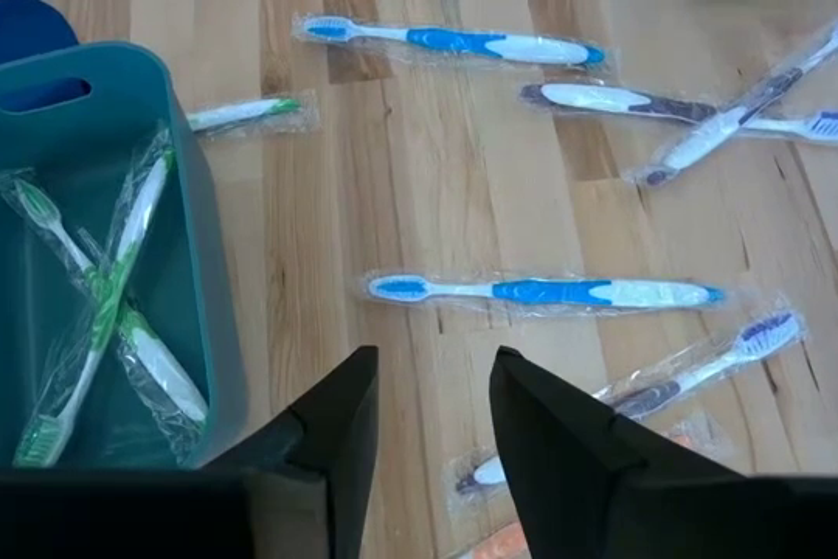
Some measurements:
What's the left-right and up-down distance between where the gripper is pointing and the blue toothbrush located at (323, 28)?
left 5.2 cm, then up 9.3 cm
How deep is the blue toothbrush located at (323, 28) relative to the fingertips, in the gripper's pointing direction?
25.9 cm
